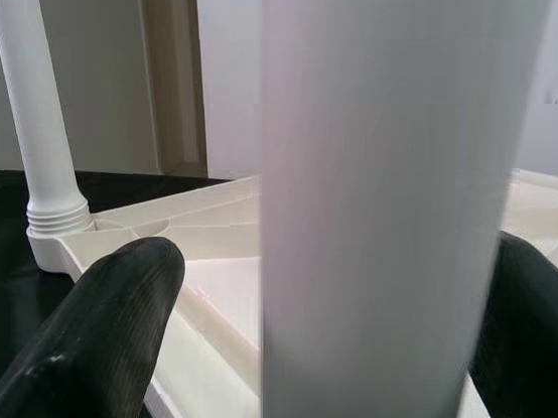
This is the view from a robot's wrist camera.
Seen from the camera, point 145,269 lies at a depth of 7.7 centimeters.
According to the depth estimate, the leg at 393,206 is 5.8 centimeters from the camera.
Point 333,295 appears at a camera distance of 6.3 centimeters.
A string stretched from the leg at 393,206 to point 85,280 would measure 5.3 centimeters.
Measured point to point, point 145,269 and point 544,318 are 6.8 centimeters apart.
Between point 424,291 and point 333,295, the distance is 1.4 centimeters.
